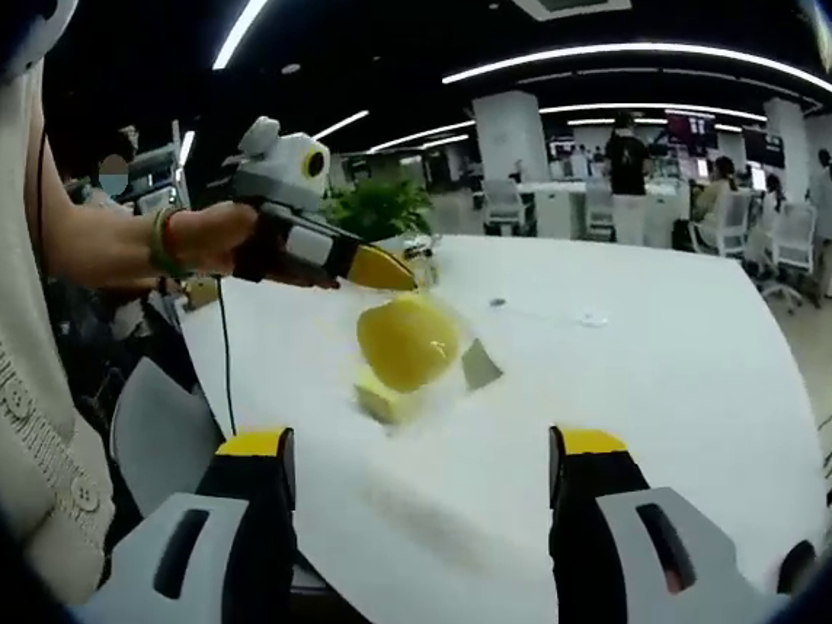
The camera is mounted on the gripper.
1. Test: the round yellow silicone block width greater than 5 cm?
(A) Yes
(B) No
A
2. Determine whether the potted plant or the round yellow silicone block is closer to the camera.
(A) the potted plant
(B) the round yellow silicone block
B
3. What's the straight distance from the potted plant located at 376,213 over to the round yellow silicone block located at 408,336?
(A) 144.5 cm
(B) 72.1 cm
B
